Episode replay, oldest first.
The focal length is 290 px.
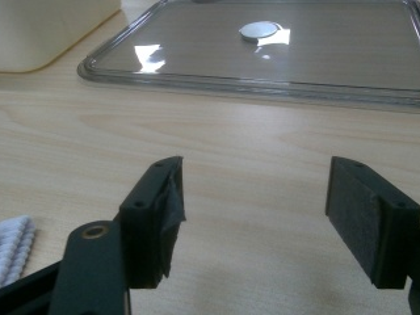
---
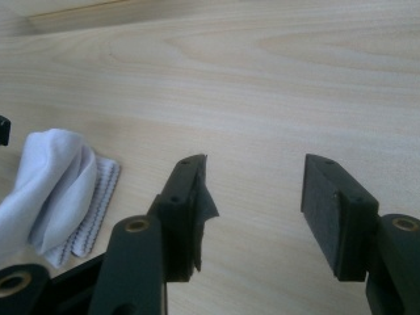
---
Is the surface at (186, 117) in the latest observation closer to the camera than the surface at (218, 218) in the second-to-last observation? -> No
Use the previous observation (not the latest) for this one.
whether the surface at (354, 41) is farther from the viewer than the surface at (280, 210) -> Yes
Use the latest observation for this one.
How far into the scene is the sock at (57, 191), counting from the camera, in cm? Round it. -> ~19 centimetres
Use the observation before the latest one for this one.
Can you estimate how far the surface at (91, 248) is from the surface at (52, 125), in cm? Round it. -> ~23 centimetres
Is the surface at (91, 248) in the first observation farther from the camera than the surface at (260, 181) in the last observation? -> No
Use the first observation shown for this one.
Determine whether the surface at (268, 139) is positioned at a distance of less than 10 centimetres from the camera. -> No
